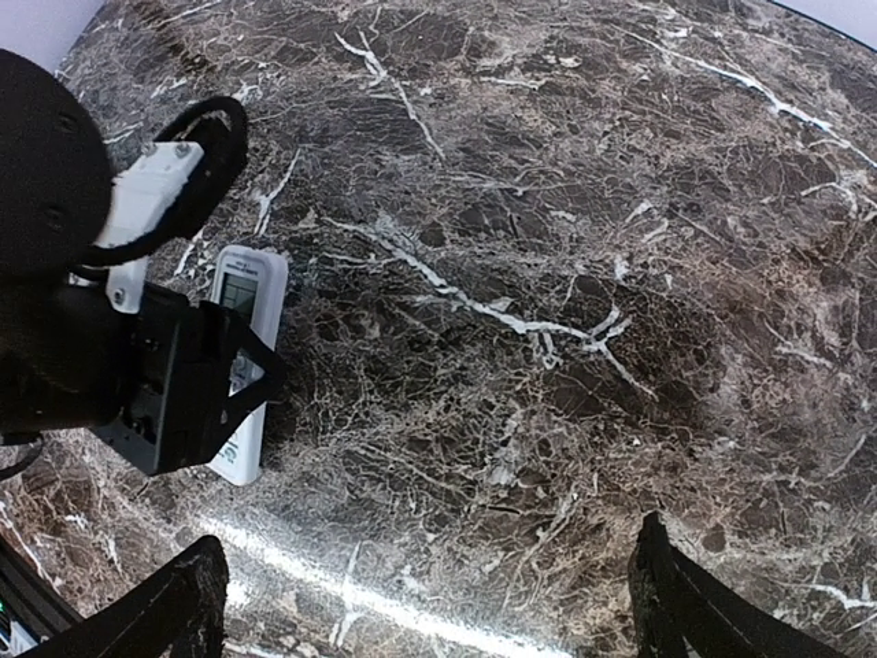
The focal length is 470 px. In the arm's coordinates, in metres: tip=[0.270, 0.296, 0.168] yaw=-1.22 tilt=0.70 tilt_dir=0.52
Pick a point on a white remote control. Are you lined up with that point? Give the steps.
White remote control: pixel (251, 277)
Where the gripper would land if lowered straight down: (469, 493)
Error right in the image ≈ -0.108 m
Error up in the image ≈ 0.112 m
Image right, in the arm's axes = (cos(yaw), sin(yaw)) = (cos(-1.22), sin(-1.22)) = (0.344, -0.939)
Image up, in the arm's axes = (-sin(yaw), cos(yaw)) = (0.939, 0.344)
Move = error right · image right + error up · image up = -0.108 · (0.344, -0.939) + 0.112 · (0.939, 0.344) = (0.068, 0.140) m
Target = tip + move = (0.270, 0.296) + (0.068, 0.140) = (0.338, 0.436) m
Length of the move = √(0.068² + 0.140²) = 0.156 m
Lined up (within 0.02 m)? 0.156 ≥ 0.02, so no
